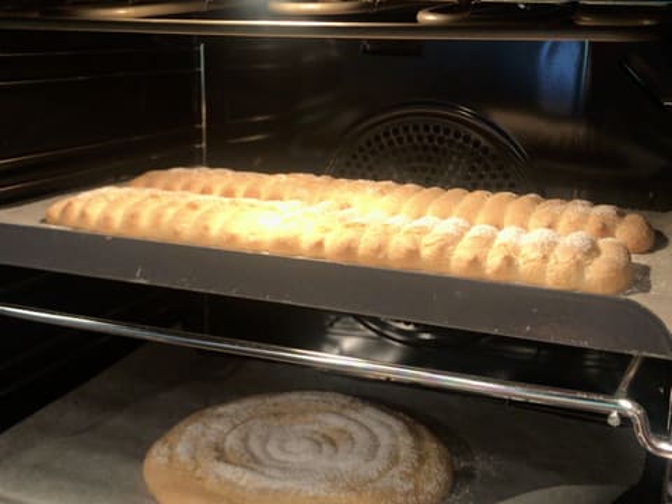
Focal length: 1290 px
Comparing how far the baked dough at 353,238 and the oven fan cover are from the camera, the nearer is the baked dough.
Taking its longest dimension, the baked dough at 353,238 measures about 15.3 inches.
